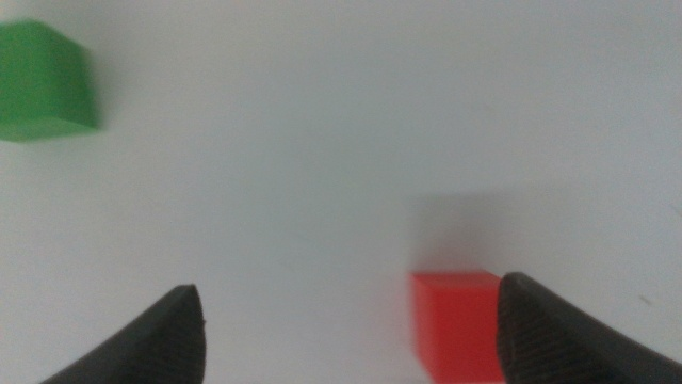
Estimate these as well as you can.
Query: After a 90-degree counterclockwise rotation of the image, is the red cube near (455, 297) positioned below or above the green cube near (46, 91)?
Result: above
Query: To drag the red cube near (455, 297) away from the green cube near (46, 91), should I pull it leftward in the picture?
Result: no
